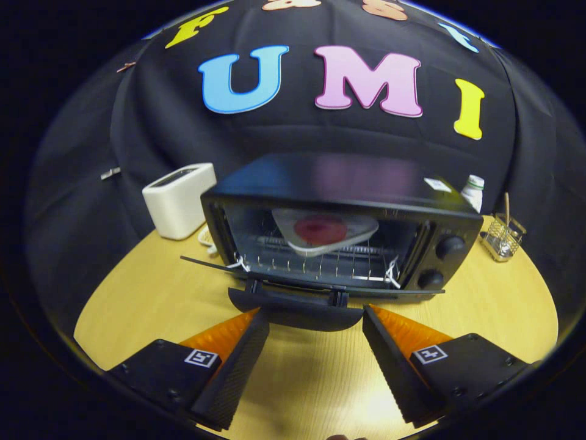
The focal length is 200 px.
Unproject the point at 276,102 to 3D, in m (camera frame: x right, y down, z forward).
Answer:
(-0.066, -0.428, 0.536)

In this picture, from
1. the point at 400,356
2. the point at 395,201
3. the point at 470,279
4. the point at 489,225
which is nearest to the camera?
the point at 400,356

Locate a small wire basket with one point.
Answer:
[503, 234]

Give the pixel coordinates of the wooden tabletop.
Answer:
(141, 305)

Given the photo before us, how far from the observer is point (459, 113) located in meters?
0.43

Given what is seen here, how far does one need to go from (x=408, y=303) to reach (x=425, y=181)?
0.22 metres

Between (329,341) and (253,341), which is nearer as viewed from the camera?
(253,341)

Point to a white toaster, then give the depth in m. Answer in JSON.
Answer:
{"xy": [179, 198], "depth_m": 0.418}

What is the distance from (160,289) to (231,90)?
2.230 feet

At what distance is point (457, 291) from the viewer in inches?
9.97

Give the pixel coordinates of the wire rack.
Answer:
[318,262]

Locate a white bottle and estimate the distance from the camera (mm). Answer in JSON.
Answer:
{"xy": [474, 190], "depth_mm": 271}

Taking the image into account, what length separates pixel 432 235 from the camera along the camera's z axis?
17.2 centimetres

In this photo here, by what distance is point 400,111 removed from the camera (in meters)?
0.50

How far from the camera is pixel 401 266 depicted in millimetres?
220

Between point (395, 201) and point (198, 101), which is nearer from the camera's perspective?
point (395, 201)

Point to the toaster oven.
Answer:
(342, 226)

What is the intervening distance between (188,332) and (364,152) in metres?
0.71

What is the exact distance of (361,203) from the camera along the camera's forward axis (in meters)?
0.18

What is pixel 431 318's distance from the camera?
22.1 cm

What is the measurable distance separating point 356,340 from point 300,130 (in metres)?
0.64

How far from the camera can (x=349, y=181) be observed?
0.23 meters

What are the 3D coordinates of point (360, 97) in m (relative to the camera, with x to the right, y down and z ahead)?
(0.197, -0.451, 0.495)
